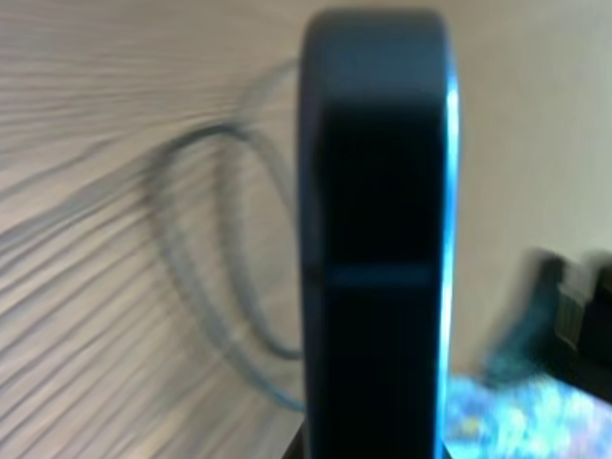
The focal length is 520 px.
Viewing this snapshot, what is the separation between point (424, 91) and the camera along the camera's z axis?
4.6 cm

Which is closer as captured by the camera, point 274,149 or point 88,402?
point 88,402

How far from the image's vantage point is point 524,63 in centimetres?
80.3

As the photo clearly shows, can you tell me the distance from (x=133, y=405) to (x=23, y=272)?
71 mm

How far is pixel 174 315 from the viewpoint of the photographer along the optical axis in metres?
0.264

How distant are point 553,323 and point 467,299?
758 mm

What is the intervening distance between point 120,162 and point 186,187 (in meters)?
0.051

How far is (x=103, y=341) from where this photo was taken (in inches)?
8.60

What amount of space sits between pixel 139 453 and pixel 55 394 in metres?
0.049

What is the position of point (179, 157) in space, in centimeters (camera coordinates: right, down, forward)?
(-6.9, -4.0, 30.2)

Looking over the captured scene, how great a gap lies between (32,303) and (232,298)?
0.137 metres

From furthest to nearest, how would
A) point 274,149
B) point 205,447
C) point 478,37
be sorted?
point 478,37 → point 274,149 → point 205,447

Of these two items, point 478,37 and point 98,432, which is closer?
point 98,432

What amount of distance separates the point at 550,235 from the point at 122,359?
823 millimetres

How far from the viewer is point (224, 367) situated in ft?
0.961

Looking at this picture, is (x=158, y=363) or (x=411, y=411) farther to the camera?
(x=158, y=363)

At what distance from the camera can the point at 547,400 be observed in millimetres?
960

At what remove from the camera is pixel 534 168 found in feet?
2.779

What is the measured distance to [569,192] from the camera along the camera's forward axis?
841 millimetres

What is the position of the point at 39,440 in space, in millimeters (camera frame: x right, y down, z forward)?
(-87, 70, 182)

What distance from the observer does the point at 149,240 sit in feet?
0.856

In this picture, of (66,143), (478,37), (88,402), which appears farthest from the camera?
(478,37)

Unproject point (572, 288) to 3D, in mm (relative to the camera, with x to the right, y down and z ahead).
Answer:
(127, 28, 232)
